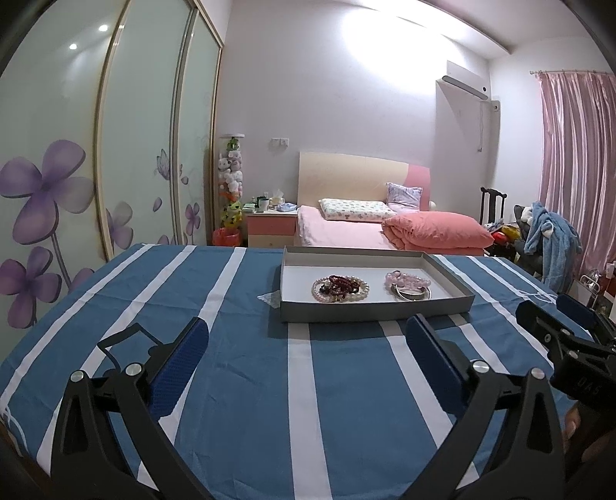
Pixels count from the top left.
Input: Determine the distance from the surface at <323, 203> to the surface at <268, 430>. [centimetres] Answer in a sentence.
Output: It's about 206.0 cm.
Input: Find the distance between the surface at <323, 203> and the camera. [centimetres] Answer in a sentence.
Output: It's about 212.9 cm away.
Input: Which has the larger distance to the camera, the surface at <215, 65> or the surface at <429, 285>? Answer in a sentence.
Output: It's the surface at <215, 65>.
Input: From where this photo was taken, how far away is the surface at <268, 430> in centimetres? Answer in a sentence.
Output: It's 16.0 cm away.
